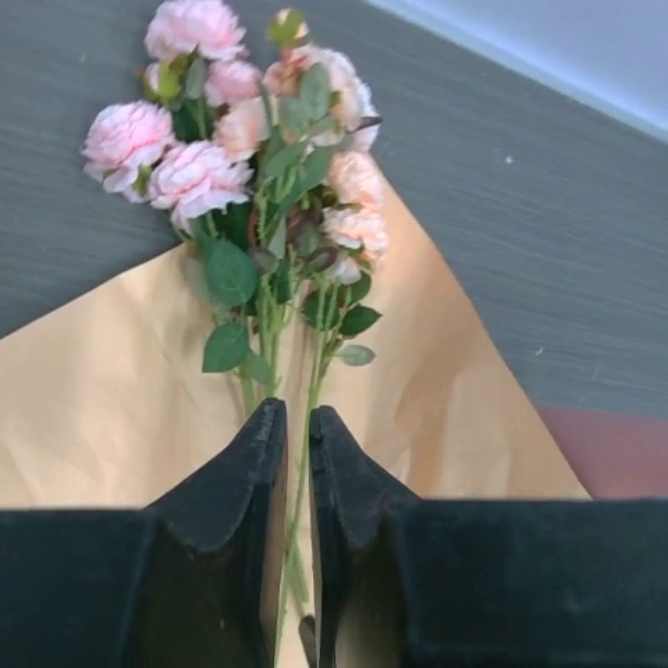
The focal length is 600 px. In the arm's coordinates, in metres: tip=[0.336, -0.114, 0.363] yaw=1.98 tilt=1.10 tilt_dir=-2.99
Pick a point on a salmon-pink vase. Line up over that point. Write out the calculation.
Salmon-pink vase: pixel (638, 458)
Spot straight below the gripper: (103, 427)
Gap right in the image ≈ 0.306 m
Gap up in the image ≈ -0.019 m
Image right, in the arm's axes = (cos(yaw), sin(yaw)) = (cos(1.98), sin(1.98)) = (-0.398, 0.917)
Image up, in the arm's axes = (-sin(yaw), cos(yaw)) = (-0.917, -0.398)
Move = gap right · image right + gap up · image up = 0.306 · (-0.398, 0.917) + (-0.019) · (-0.917, -0.398) = (-0.104, 0.288) m
Goal = tip + move = (0.336, -0.114) + (-0.104, 0.288) = (0.232, 0.174) m
Distance to move = √((-0.104)² + 0.288²) = 0.306 m
Lined up before the move (within 0.02 m)? 0.306 ≥ 0.02, so no
